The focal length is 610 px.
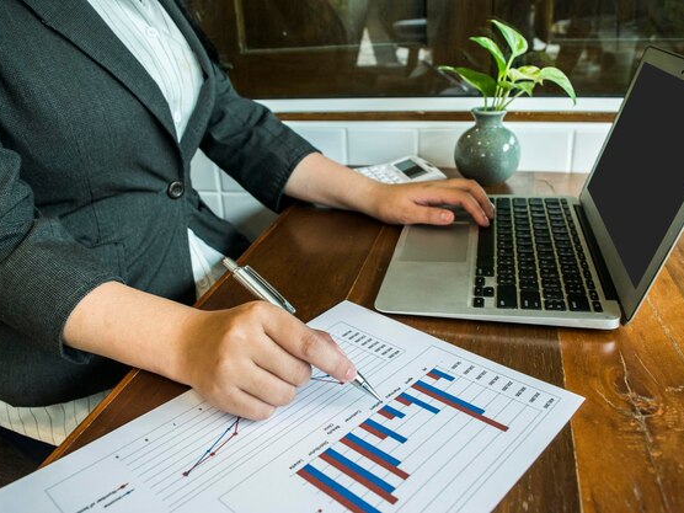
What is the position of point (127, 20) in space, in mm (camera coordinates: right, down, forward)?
(-274, -301, 771)

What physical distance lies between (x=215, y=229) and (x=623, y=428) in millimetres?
687

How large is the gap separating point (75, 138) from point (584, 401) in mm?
579

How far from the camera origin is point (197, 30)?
942 millimetres

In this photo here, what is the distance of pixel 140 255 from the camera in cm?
78

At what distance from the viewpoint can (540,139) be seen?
3.71 ft

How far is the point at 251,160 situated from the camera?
3.17 ft

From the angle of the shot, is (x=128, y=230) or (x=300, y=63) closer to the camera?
(x=128, y=230)

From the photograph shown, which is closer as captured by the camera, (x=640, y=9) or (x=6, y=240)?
(x=6, y=240)

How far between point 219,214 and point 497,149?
2.19ft

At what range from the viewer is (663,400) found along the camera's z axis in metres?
0.50

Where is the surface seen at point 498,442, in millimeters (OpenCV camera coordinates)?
(117, 139, 452)

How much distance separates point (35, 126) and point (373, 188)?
0.44 m

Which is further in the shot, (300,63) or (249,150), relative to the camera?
(300,63)

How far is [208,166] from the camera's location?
4.29ft

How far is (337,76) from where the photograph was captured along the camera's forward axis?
1.27 meters

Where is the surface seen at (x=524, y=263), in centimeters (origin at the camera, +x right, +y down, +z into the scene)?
(21, 1, 68)

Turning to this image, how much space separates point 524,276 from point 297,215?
15.3 inches

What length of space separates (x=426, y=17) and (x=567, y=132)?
355 mm

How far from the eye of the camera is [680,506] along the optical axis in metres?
0.40

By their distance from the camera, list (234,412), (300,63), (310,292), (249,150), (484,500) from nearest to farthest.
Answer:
(484,500) < (234,412) < (310,292) < (249,150) < (300,63)

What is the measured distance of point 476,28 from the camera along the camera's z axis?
1.17 m

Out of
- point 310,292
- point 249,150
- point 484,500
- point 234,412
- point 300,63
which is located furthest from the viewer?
point 300,63
